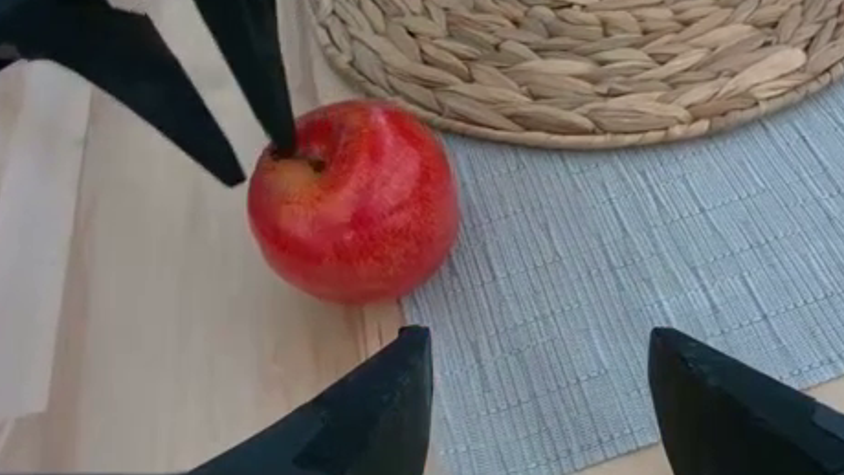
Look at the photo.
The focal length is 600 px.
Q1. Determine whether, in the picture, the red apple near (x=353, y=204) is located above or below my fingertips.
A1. Above

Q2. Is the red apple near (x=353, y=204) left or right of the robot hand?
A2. left

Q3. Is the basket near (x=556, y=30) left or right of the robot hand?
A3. right

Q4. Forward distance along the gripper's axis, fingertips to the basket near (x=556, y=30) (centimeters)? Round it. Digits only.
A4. 25

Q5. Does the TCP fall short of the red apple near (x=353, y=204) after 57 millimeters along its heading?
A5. Yes

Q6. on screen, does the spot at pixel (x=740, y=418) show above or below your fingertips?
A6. Below

